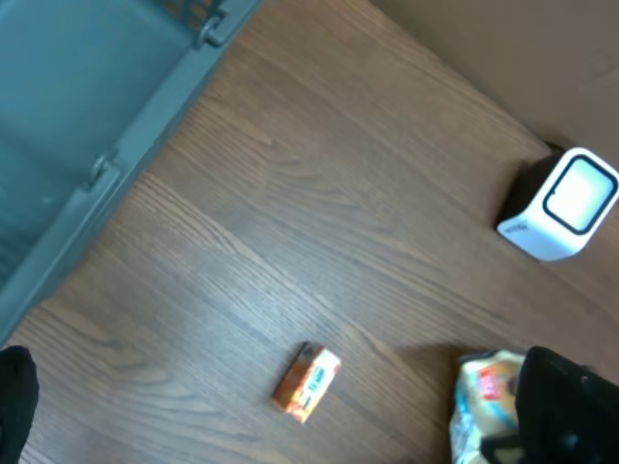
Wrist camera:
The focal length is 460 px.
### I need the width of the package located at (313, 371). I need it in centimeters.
I'd estimate 4.3 cm.

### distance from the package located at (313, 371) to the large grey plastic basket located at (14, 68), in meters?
About 0.449 m.

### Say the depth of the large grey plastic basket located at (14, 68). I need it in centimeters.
Around 48.9 cm.

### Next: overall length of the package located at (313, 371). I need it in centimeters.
Estimated 7.4 cm.

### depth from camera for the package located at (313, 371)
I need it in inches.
18.4 in, roughly.

